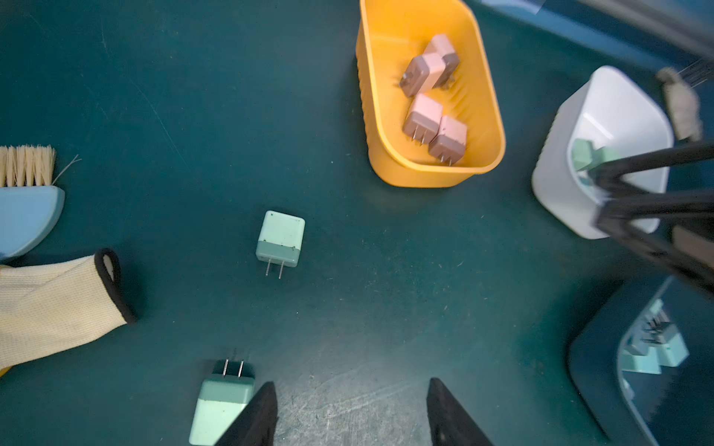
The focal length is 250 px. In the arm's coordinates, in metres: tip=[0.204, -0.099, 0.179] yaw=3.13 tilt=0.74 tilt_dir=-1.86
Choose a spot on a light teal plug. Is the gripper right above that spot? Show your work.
Light teal plug: at (227, 391)
Where the gripper would land: (312, 328)
Error right in the image ≈ -0.071 m
Error up in the image ≈ -0.043 m
Image right, in the arm's axes = (cos(yaw), sin(yaw)) = (cos(3.13), sin(3.13)) = (-1.000, 0.012)
Image up, in the arm's axes = (-sin(yaw), cos(yaw)) = (-0.012, -1.000)
Move = error right × image right + error up × image up = -0.071 × (-1.000, 0.012) + (-0.043) × (-0.012, -1.000) = (0.072, 0.042) m
New position = tip + move = (0.204, -0.099) + (0.072, 0.042) = (0.276, -0.057) m
Length of the move = √(0.072² + 0.042²) = 0.083 m
Lined up (within 0.02 m)? 0.083 ≥ 0.02, so no
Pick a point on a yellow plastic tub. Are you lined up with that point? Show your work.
Yellow plastic tub: at (400, 25)
Where the gripper would land: (312, 328)
Error right in the image ≈ 0.107 m
Error up in the image ≈ 0.376 m
Image right, in the arm's axes = (cos(yaw), sin(yaw)) = (cos(3.13), sin(3.13)) = (-1.000, 0.012)
Image up, in the arm's axes = (-sin(yaw), cos(yaw)) = (-0.012, -1.000)
Move = error right × image right + error up × image up = 0.107 × (-1.000, 0.012) + 0.376 × (-0.012, -1.000) = (-0.112, -0.375) m
New position = tip + move = (0.204, -0.099) + (-0.112, -0.375) = (0.092, -0.474) m
Length of the move = √((-0.112)² + (-0.375)²) = 0.391 m
Lined up (within 0.02 m)? 0.391 ≥ 0.02, so no
